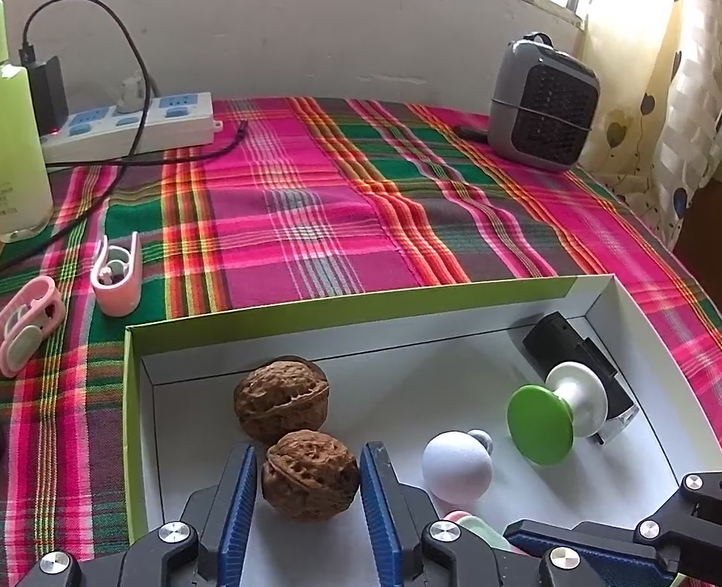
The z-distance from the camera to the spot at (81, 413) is 122 mm.
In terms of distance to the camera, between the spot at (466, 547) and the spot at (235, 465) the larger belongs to the spot at (235, 465).
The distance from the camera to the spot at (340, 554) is 110 mm.
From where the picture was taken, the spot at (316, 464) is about 105 mm away.
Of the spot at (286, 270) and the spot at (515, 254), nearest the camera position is the spot at (286, 270).
